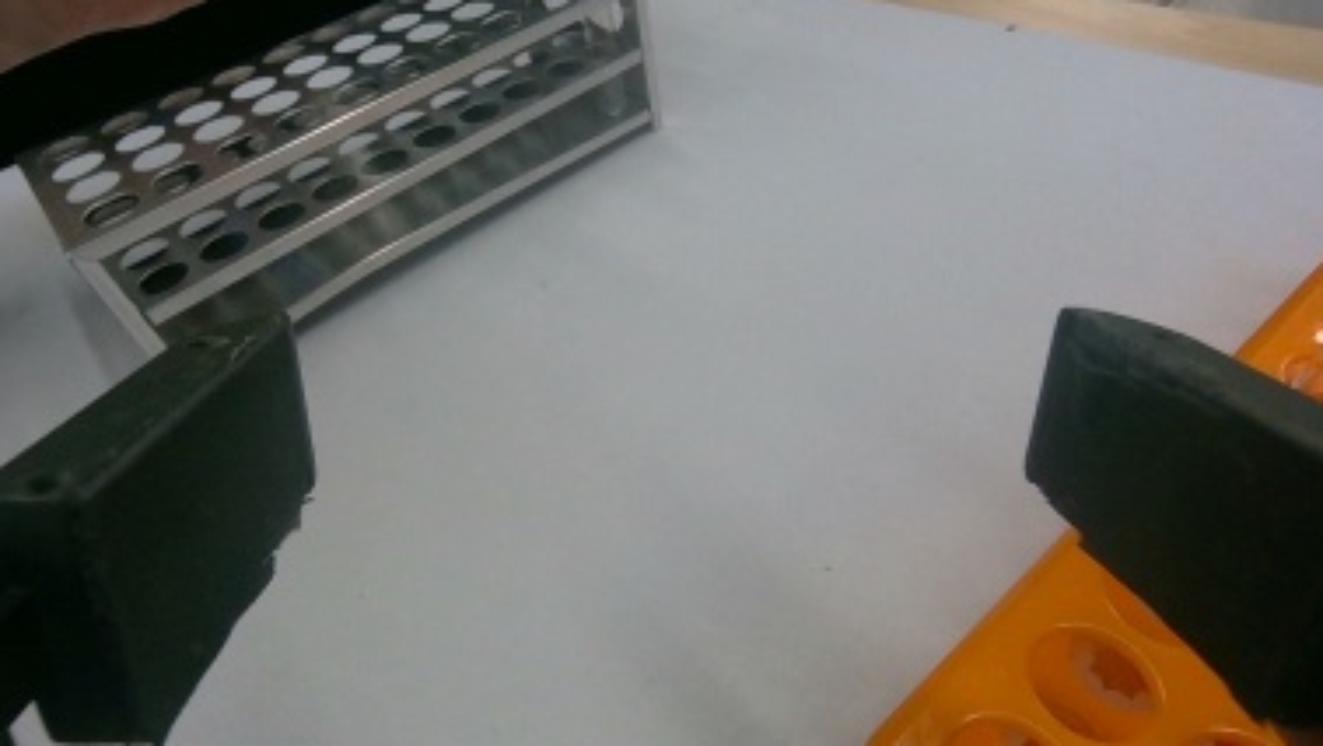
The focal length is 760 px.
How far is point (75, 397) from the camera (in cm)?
29.9
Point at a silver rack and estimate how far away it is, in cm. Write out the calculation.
Position in the image: (264, 239)
Opposite edges: (81, 271), (646, 27)
Apparent size = sqrt((646 - 81)^2 + (271 - 27)^2) = 615 px
True size ≈ 24.1 cm
Depth = focal length * true size / apparent size = 760 * 24.1 / 615 = 29.8 cm
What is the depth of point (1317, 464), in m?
0.059
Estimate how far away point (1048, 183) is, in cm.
29.4
